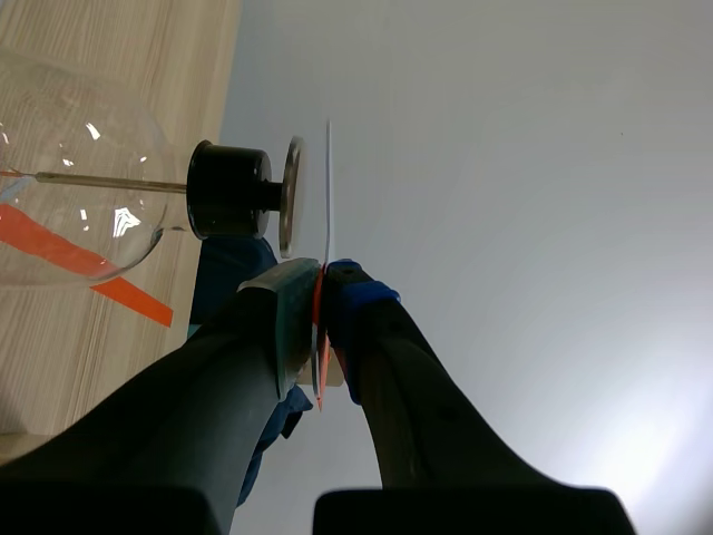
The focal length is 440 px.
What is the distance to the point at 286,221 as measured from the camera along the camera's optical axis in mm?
172

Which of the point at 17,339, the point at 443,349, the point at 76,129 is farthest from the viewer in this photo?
the point at 443,349

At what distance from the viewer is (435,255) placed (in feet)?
3.41

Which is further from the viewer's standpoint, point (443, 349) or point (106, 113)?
point (443, 349)

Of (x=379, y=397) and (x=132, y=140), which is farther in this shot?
(x=132, y=140)

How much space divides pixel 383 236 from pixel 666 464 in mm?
1237

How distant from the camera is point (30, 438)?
248 millimetres

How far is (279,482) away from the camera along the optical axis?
1473 millimetres

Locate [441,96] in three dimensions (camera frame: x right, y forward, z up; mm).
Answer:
(161, 894, 348)

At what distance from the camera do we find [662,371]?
120.9cm

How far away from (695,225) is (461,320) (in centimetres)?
60.1

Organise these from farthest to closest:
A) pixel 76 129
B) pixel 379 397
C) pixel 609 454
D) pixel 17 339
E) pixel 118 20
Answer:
1. pixel 609 454
2. pixel 118 20
3. pixel 17 339
4. pixel 76 129
5. pixel 379 397

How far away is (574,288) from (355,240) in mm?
562

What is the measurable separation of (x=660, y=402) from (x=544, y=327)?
48.5 cm

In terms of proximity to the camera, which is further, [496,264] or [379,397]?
[496,264]

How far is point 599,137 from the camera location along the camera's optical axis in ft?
3.10

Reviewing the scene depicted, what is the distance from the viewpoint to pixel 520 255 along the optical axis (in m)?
1.05

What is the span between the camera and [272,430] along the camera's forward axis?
1.946 feet

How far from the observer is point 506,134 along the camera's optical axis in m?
0.93

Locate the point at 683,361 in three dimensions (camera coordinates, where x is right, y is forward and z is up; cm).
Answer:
(89.0, 119.6, -26.8)

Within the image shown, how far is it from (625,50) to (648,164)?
254 millimetres

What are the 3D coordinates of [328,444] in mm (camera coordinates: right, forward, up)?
(-114, 1389, -572)

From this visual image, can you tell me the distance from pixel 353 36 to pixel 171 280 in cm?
62.2
